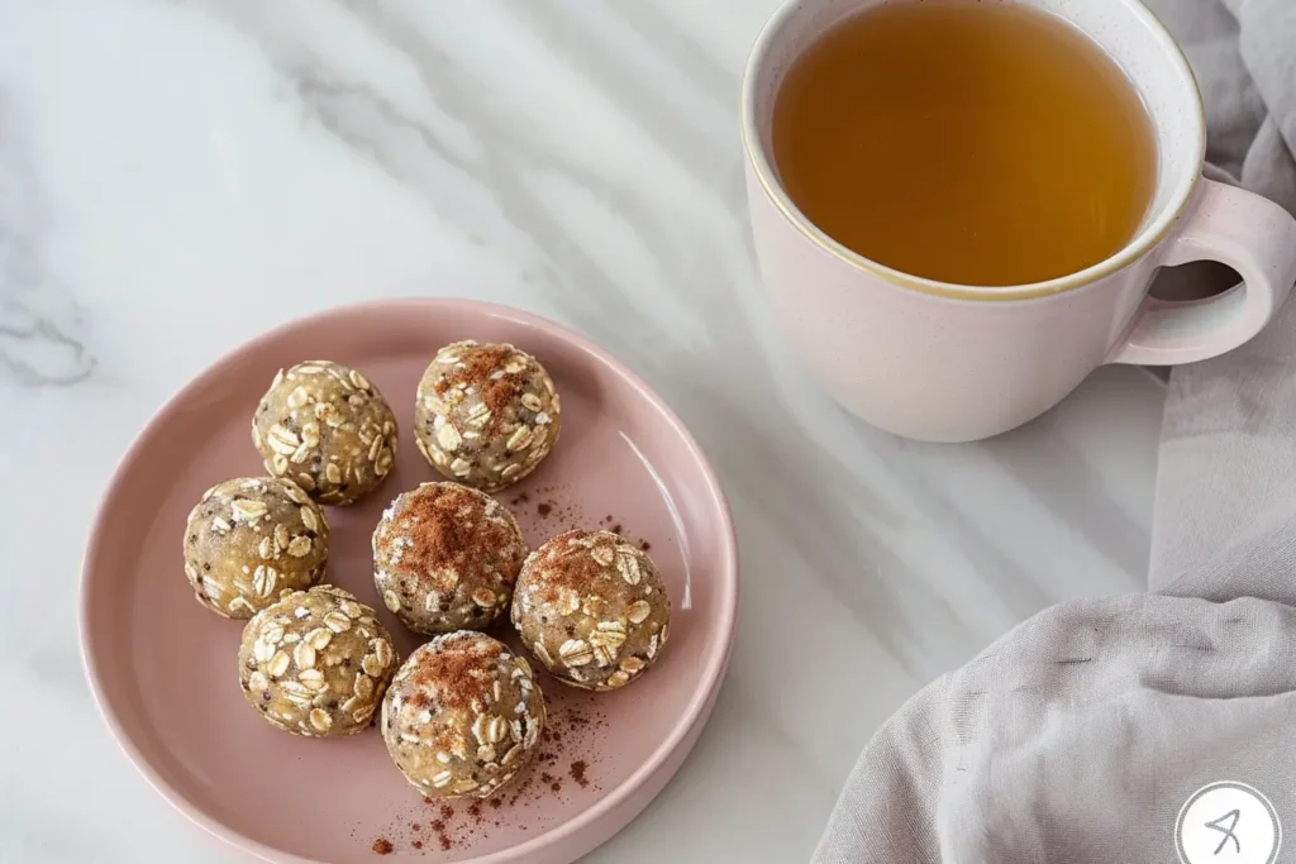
**The oat energy ball @ [462, 716] or the spot at pixel [465, 20], farther from camera?
a: the spot at pixel [465, 20]
b: the oat energy ball @ [462, 716]**
a

**Tell me the distance from the viewpoint to the spot at pixel [360, 335].
a: 0.669 m
b: 0.959 m
c: 1.375 m
d: 0.467 m**
d

**Can you tell how far the spot at pixel [344, 736] is from the camera?
a: 0.234 m
b: 0.426 m**
b

